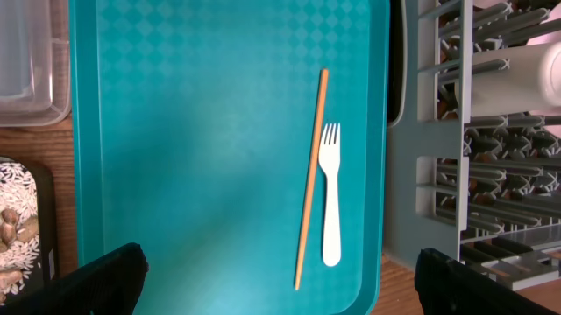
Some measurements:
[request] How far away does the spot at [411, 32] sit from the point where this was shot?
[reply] 288 millimetres.
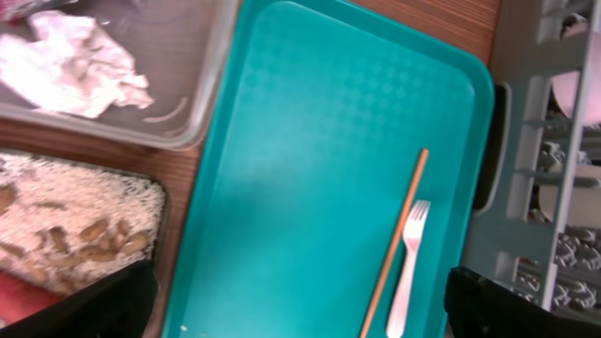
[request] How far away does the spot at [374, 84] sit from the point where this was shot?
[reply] 326 millimetres.
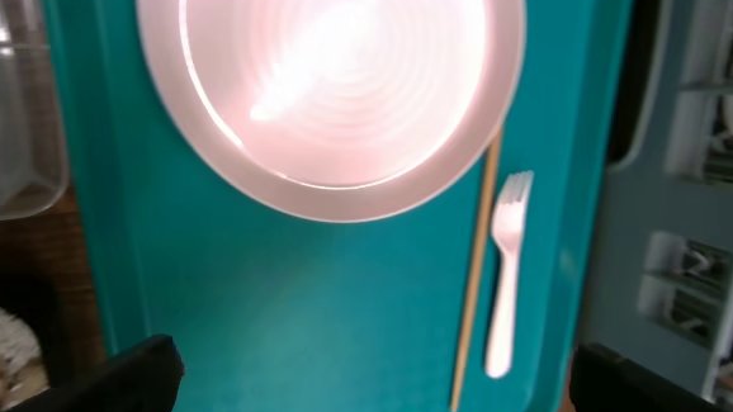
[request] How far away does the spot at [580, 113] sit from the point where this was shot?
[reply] 272 millimetres.
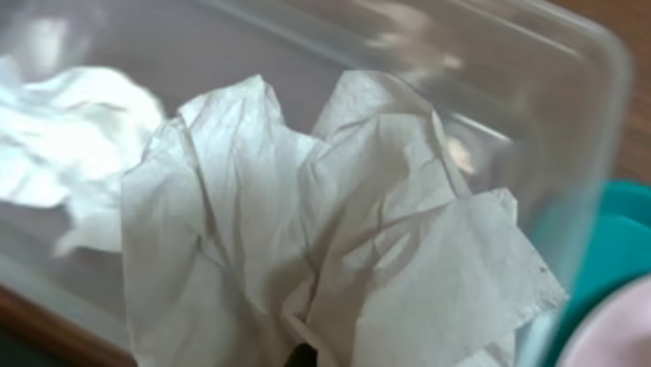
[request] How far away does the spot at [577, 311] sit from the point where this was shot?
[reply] 295 millimetres.
